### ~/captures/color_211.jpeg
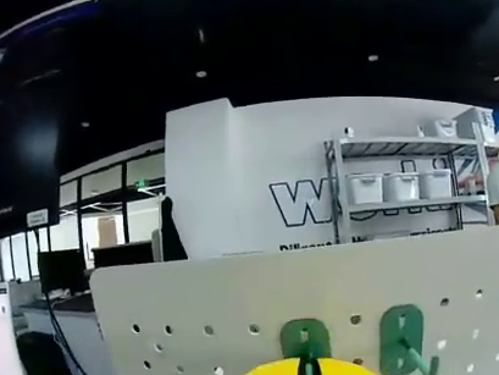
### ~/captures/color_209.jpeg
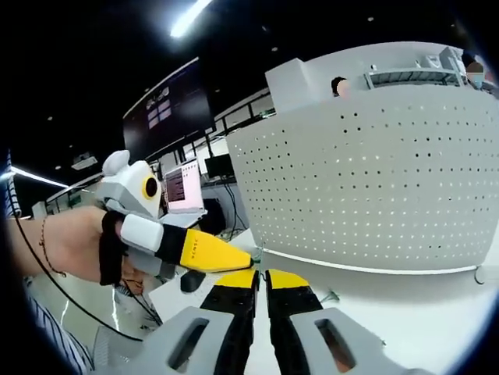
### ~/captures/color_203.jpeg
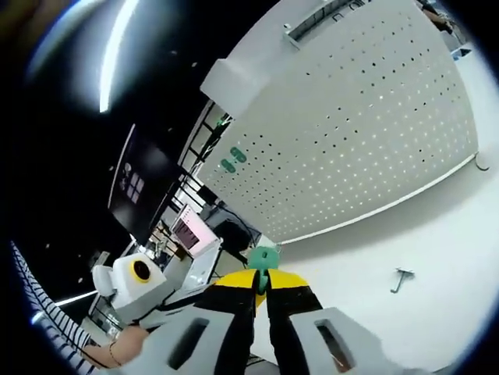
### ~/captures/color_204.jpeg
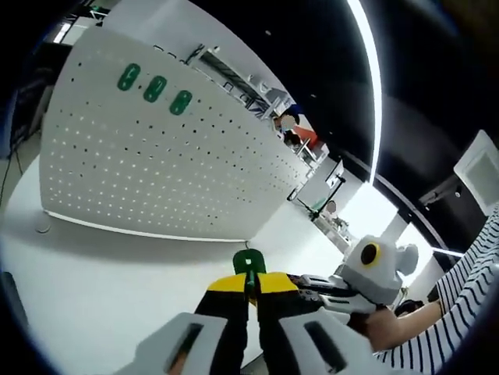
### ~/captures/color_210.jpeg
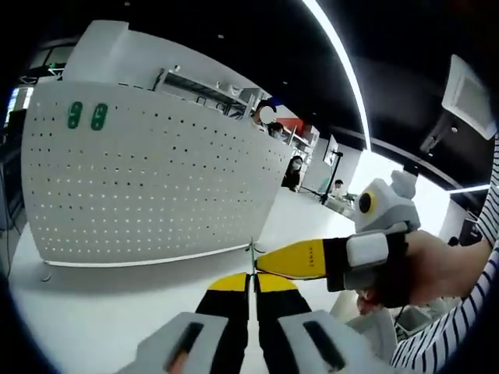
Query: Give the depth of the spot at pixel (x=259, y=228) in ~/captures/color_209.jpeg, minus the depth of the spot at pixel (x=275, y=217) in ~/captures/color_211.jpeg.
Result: -2.16 m
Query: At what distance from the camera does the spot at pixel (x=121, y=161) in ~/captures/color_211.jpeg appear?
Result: 3.65 m
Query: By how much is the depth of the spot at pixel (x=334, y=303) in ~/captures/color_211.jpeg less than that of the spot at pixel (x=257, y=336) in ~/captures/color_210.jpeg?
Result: 0.13 m
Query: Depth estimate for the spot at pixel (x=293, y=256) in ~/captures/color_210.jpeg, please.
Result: 0.10 m
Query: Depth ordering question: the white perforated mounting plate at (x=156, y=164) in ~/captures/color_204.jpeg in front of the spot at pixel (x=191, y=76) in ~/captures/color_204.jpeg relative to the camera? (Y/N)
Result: N
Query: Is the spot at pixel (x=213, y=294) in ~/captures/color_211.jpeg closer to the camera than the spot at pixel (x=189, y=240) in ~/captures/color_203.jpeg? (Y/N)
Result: Y
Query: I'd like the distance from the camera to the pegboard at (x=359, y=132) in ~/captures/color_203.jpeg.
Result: 0.24 m
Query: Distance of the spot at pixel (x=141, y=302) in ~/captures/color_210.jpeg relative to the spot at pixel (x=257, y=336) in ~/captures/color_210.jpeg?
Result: 0.24 m
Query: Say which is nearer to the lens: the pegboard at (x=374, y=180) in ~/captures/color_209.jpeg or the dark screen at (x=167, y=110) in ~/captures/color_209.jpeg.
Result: the pegboard
